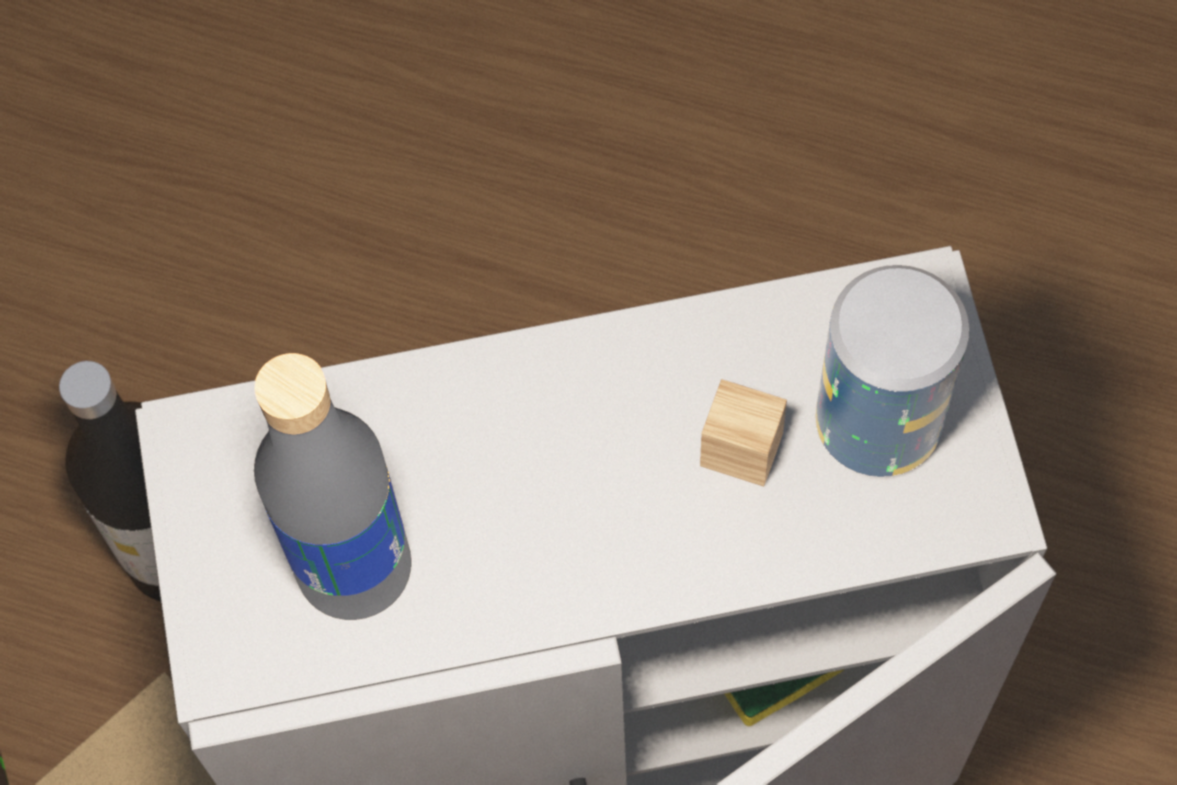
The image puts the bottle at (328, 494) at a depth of 3.5 feet.
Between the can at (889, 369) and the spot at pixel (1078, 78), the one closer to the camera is the can at (889, 369).
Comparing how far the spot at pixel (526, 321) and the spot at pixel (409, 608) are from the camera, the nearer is the spot at pixel (409, 608).
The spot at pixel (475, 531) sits 4.0 feet from the camera.
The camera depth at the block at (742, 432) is 3.9 feet.
